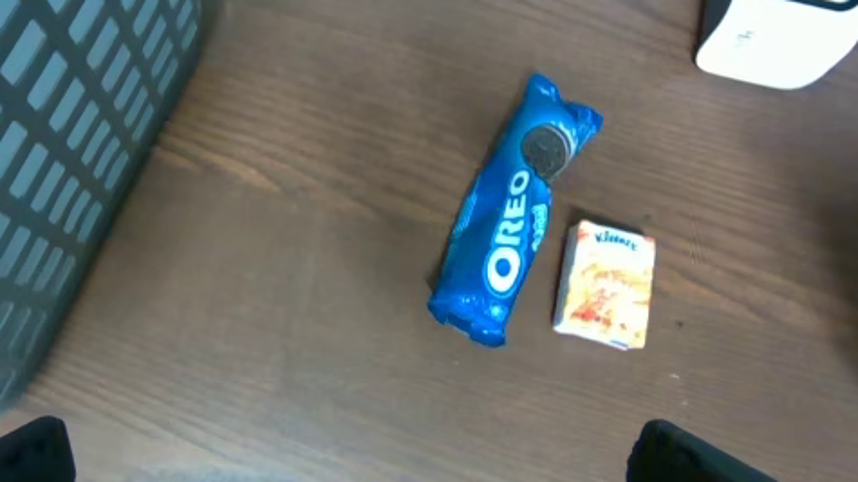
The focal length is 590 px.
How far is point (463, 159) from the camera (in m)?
0.425
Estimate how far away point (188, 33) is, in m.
0.393
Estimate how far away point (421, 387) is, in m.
0.384
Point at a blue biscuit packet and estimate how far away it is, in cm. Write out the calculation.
Location: (501, 224)
Edges: (471, 191), (546, 225)
Size in the image = sqrt((546 - 471)**2 + (225 - 191)**2) = 82 px
Actual size ~ 5.6 cm
Distance from the camera = focal length * actual size / size in the image = 590 * 5.6 / 82 = 40.3 cm
